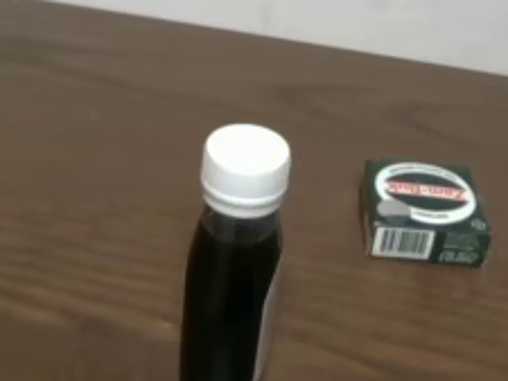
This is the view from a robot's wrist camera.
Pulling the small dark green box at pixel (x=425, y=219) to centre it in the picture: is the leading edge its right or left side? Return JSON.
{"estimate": "left"}
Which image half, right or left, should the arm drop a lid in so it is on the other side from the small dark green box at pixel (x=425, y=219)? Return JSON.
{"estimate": "left"}
